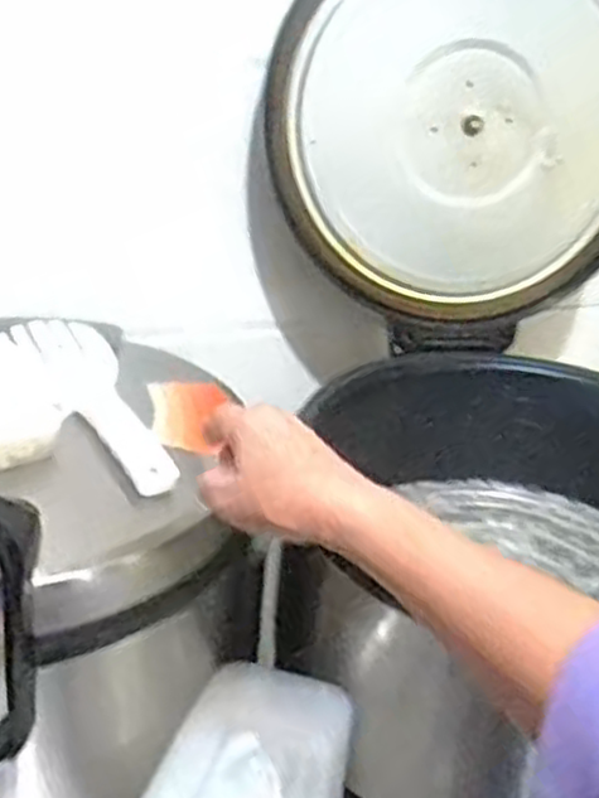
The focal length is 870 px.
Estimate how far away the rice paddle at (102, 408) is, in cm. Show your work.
Edges: (29, 319), (172, 490)
Physical span: about 17.3 cm
Span in pixels = sqrt((172 - 29)^2 + (490 - 319)^2) = 223 px
Distance = focal length * physical span / span in pixels = 870 * 17.3 / 223 = 67.5 cm
